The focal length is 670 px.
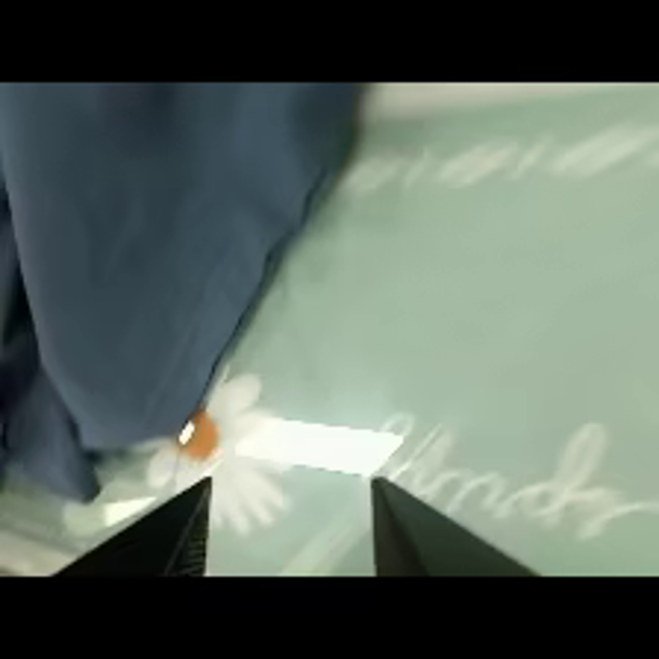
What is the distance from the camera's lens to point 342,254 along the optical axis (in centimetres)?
25.2

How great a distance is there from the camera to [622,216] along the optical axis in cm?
19.2

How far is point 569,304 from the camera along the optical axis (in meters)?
0.211

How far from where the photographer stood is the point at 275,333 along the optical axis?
0.289 metres

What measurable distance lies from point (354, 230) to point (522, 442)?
98 millimetres

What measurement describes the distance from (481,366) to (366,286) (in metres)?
0.051

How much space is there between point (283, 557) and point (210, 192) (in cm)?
19.5

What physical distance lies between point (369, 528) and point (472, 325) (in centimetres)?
12.0

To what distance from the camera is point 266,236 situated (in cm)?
26.7

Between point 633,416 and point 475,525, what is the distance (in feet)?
0.273

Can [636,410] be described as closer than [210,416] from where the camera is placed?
Yes

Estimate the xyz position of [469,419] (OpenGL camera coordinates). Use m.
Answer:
(0.068, -0.020, -0.252)

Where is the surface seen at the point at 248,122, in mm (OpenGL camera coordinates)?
(-14, 90, -248)

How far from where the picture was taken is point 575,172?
194mm

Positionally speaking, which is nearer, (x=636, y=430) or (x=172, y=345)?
(x=636, y=430)

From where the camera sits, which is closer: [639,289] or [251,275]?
[639,289]

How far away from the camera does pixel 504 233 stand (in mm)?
213

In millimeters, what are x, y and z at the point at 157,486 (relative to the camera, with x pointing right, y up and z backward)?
(-77, -72, -403)

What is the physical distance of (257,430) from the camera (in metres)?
0.326

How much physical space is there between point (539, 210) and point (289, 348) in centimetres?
12.0

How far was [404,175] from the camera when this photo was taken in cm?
22.4
